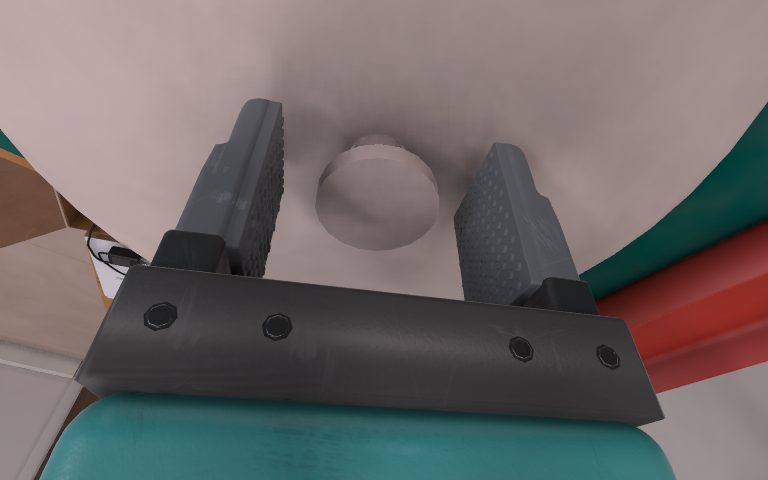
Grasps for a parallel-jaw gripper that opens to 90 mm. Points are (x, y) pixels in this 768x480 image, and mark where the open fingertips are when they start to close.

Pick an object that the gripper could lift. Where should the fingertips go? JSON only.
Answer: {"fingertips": [[293, 168], [465, 169]]}

